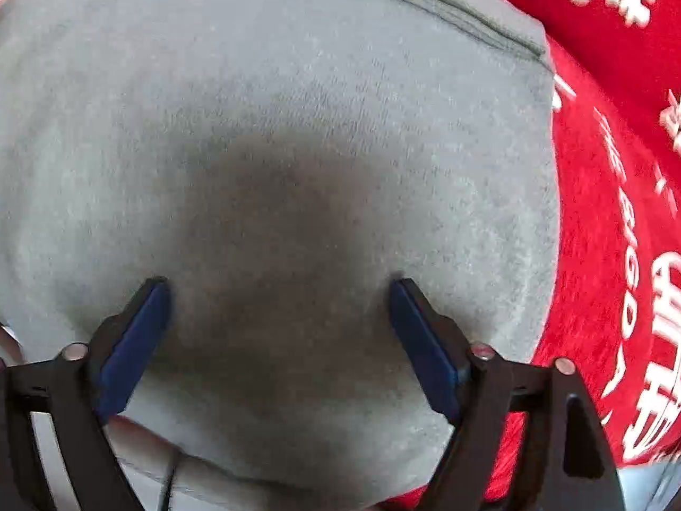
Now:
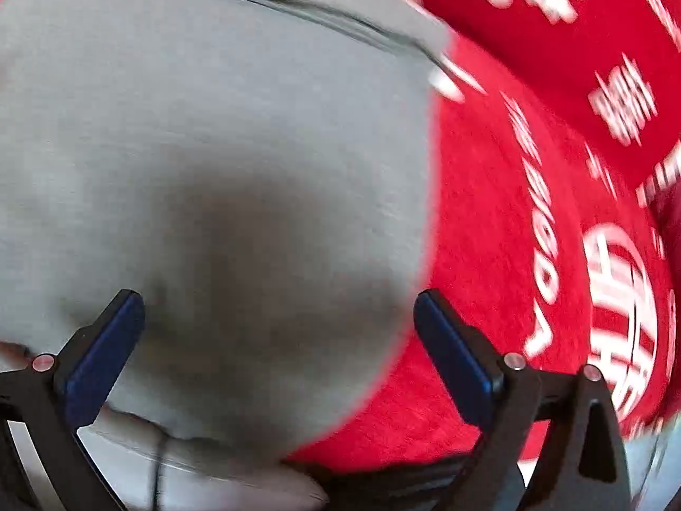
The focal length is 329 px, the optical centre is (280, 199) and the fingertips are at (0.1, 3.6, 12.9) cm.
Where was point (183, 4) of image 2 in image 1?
out of view
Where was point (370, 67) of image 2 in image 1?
[482, 61]
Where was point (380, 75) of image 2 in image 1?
[492, 70]
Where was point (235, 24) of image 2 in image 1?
out of view
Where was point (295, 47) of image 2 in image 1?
[395, 32]
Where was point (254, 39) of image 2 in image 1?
[345, 18]
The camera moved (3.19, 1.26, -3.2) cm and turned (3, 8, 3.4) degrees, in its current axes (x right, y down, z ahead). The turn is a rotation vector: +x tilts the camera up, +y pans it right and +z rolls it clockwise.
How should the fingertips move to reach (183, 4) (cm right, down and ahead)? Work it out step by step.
In image 1: out of view, so can't triangulate
Estimated depth ≈ 22.5 cm
Right of the camera ≈ -7.9 cm
Down from the camera ≈ -15.9 cm
Offset = (right, down, depth) - fingertips = (-7.9, -15.9, 22.5) - (0.1, 3.6, 12.9) = (-8.0, -19.5, 9.6) cm
Between the fingers? no
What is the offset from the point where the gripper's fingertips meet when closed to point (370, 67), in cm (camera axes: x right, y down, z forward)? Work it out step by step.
In image 1: (482, 61)
Lens distortion: too large to triangulate
Estimated depth ≈ 22.7 cm
Right of the camera ≈ 6.8 cm
Down from the camera ≈ -9.9 cm
Offset = (right, down, depth) - fingertips = (6.8, -9.9, 22.7) - (0.1, 3.6, 12.9) = (6.7, -13.5, 9.8) cm
Between the fingers? no
